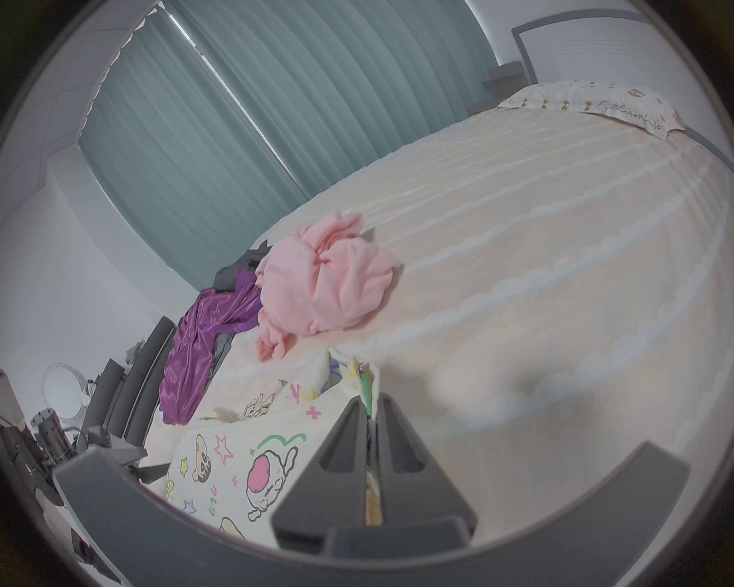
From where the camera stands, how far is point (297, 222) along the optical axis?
2.466 feet

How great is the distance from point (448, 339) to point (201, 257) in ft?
7.104

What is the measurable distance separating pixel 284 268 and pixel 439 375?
0.177 metres

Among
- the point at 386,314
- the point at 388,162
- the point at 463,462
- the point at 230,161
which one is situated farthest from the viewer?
the point at 230,161

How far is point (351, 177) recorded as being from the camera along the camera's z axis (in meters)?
0.898

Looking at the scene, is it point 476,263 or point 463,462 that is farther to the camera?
point 476,263

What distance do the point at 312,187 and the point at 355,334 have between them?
54.38 inches

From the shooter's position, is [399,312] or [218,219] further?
[218,219]

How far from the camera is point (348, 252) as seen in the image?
187 mm

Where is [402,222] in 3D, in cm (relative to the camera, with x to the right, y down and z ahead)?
(5.5, -10.9, 29.1)

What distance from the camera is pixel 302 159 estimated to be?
1.126 meters

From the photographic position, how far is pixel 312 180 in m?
1.228

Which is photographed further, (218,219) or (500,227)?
(218,219)

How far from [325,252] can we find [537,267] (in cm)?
19.8

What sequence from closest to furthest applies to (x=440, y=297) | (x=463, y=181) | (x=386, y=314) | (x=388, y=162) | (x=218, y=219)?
(x=440, y=297), (x=386, y=314), (x=463, y=181), (x=388, y=162), (x=218, y=219)

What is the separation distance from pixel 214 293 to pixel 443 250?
0.446 m

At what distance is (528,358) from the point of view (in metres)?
0.099

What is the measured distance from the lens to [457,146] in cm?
45.1

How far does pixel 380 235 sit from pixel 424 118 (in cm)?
129.0

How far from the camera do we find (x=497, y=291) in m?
0.139

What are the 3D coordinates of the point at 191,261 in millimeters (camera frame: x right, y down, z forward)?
(-1710, -320, 1527)

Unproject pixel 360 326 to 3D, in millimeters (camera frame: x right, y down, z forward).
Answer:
(-6, 32, 195)

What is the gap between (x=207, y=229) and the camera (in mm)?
1355
